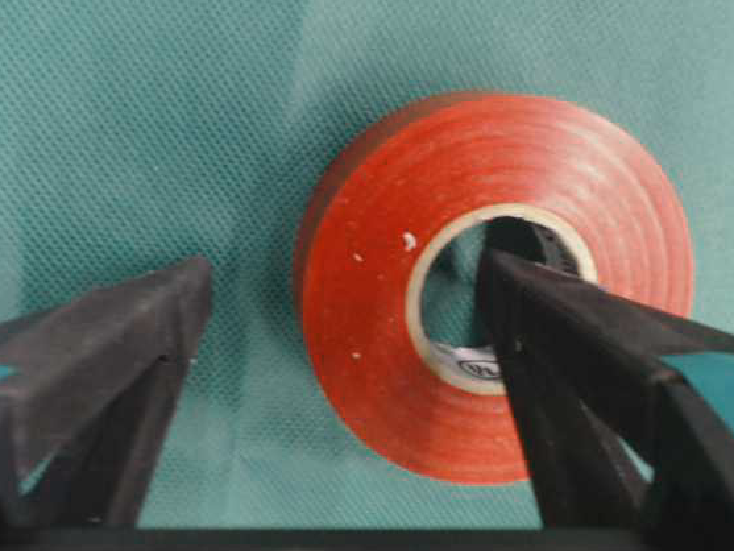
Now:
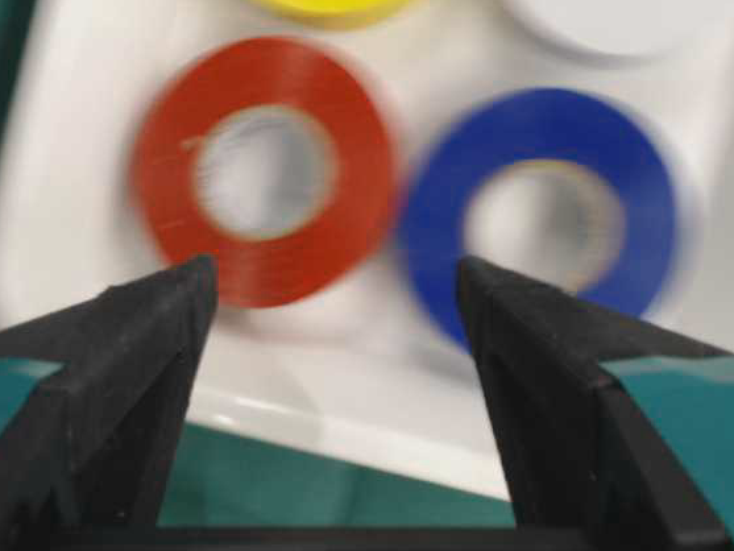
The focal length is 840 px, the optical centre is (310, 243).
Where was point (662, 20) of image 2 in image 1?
out of view
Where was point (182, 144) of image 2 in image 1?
out of view
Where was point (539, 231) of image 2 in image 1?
out of view
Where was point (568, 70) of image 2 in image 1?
out of view
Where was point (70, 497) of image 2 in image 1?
on the gripper
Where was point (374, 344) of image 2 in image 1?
out of view
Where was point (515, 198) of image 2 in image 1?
out of view
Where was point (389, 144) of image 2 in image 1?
out of view
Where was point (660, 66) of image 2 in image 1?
out of view
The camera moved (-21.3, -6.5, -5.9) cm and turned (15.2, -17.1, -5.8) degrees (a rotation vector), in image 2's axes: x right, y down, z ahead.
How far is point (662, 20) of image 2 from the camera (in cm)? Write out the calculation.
Same point in image 1: out of view, so can't triangulate
Estimated depth ≈ 21.6 cm
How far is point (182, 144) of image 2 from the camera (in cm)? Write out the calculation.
Same point in image 1: out of view, so can't triangulate
Estimated depth ≈ 23.7 cm
